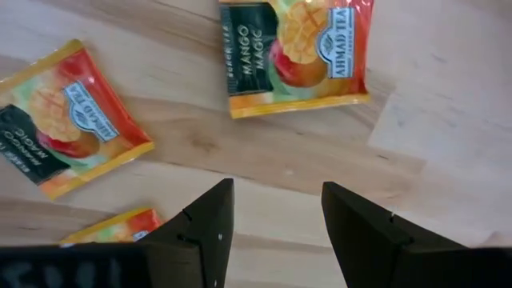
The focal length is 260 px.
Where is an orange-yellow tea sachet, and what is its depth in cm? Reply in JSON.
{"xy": [296, 40], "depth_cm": 12.6}
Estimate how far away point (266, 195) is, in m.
0.173
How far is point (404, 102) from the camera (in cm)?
15.3
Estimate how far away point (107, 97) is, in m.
0.133
